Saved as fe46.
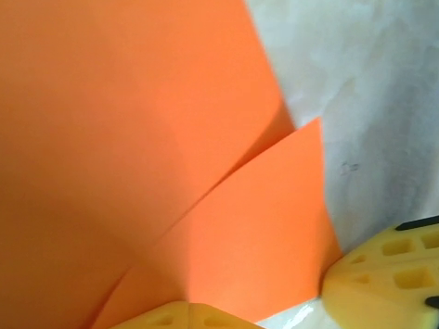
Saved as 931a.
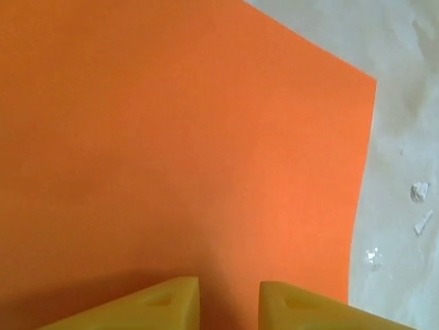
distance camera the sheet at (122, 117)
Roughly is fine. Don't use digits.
ninety-seven millimetres
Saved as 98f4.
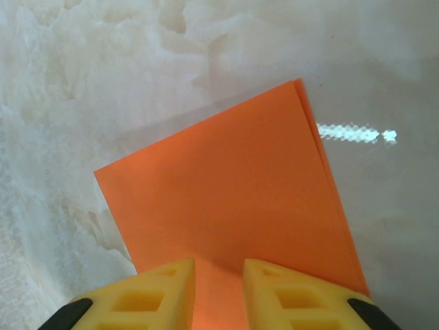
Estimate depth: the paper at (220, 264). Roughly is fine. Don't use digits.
ninety-eight millimetres
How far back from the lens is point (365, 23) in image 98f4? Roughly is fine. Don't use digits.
sixty-one millimetres
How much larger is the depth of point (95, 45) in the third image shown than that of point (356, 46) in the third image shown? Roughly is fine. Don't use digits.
sixty-two millimetres
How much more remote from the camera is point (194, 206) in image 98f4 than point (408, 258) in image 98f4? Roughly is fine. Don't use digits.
thirty-seven millimetres
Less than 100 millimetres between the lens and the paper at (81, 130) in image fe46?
yes
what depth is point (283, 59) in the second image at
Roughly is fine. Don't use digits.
one hundred twenty-one millimetres
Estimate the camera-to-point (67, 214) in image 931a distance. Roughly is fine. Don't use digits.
eighty-nine millimetres
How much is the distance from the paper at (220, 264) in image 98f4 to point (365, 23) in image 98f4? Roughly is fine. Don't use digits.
eighty-five millimetres
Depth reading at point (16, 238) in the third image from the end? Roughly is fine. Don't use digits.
sixty millimetres
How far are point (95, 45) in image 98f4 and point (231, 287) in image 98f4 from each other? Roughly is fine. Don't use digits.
one hundred twenty-two millimetres
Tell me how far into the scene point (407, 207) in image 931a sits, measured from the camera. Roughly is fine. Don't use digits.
one hundred thirty-six millimetres
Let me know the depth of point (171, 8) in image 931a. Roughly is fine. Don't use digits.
one hundred seven millimetres
